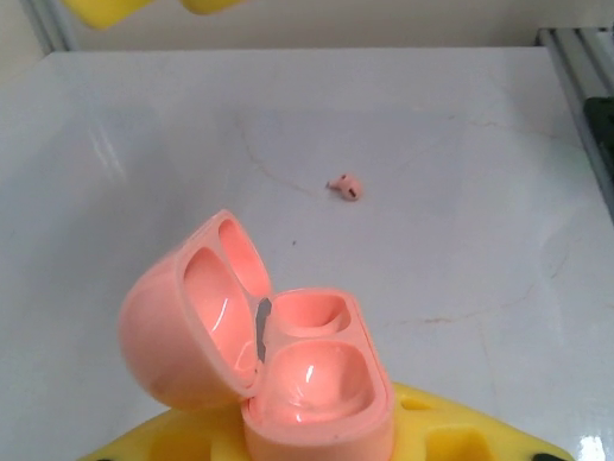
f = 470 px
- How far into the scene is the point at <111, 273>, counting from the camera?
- 337 mm
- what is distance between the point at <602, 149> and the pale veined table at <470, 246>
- 167 mm
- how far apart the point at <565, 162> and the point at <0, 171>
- 523 mm
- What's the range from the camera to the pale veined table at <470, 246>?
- 319 mm
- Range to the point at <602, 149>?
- 381 mm
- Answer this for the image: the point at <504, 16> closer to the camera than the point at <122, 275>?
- no
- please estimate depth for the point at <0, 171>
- 463 mm
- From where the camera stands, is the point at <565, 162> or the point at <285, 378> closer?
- the point at <285, 378>
